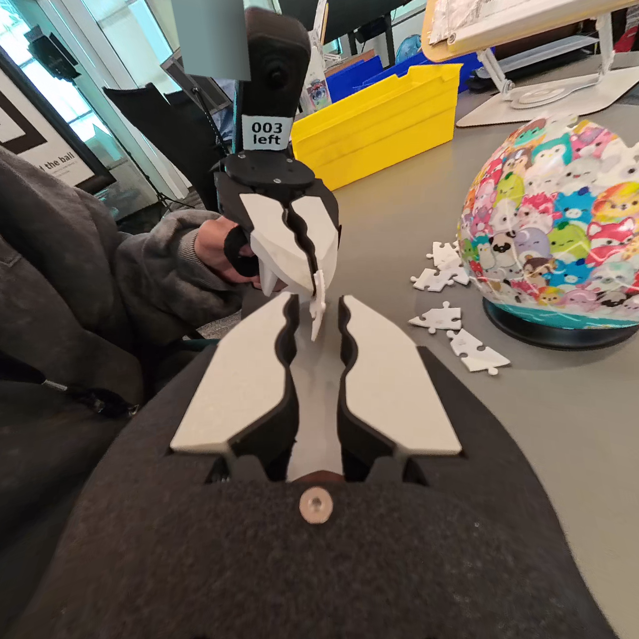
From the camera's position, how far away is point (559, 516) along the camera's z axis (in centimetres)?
12.9

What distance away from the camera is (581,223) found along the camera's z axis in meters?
0.117

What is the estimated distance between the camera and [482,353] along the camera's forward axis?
195 mm

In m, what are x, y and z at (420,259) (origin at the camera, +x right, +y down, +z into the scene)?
(0.111, -0.066, 0.294)

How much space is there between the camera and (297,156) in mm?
464

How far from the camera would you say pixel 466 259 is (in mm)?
175

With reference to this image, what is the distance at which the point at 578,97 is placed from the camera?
420mm

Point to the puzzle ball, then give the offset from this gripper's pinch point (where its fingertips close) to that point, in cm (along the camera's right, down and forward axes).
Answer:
(557, 235), offset (11.0, -2.9, -2.0)

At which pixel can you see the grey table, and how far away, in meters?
(398, 221), 0.364 meters

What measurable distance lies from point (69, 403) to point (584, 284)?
35.0 centimetres

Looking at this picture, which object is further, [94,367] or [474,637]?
[94,367]

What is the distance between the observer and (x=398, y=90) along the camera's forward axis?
57.7cm

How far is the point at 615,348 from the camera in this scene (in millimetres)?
170

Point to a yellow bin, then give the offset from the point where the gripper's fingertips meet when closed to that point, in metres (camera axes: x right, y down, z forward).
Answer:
[376, 124], offset (0.096, -0.316, 0.305)

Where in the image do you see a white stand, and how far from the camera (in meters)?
(539, 93), 0.462 meters

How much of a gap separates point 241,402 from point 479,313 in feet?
0.709

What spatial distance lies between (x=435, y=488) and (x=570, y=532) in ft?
0.433

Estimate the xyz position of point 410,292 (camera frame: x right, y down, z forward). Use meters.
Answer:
(0.090, -0.026, 0.265)

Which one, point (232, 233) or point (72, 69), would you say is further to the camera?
point (72, 69)

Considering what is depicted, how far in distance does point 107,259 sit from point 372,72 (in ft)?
5.420

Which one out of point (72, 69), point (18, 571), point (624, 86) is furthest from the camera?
point (72, 69)
